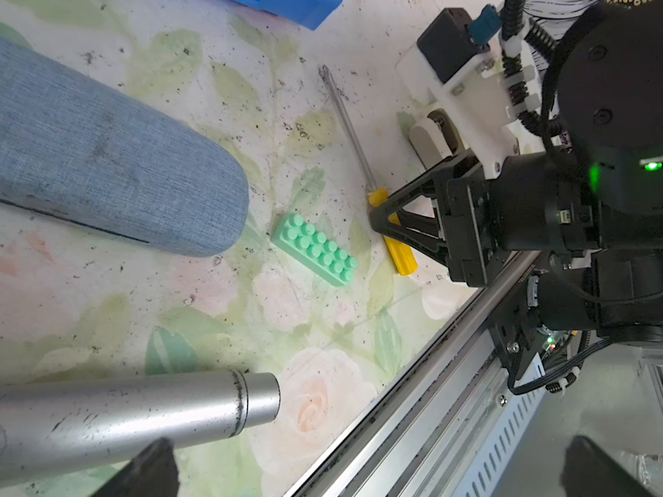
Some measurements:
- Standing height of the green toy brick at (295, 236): 1.6 centimetres
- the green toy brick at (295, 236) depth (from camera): 24.6 centimetres
